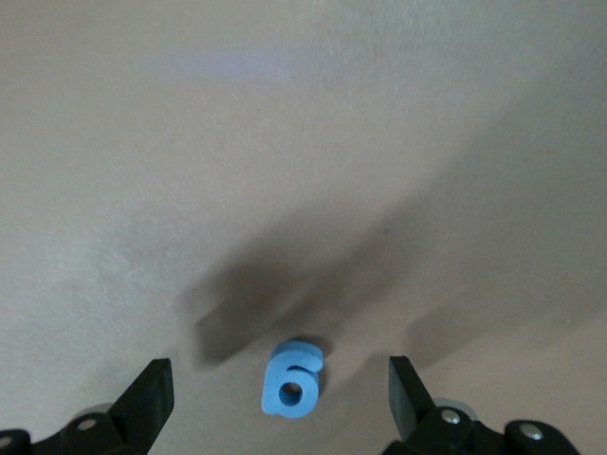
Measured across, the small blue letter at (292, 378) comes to 2 cm.
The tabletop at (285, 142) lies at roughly 14 cm from the camera.
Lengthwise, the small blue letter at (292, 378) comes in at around 3 cm.
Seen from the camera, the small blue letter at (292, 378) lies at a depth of 15 cm.
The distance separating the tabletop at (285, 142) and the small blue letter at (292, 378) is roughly 10 cm.
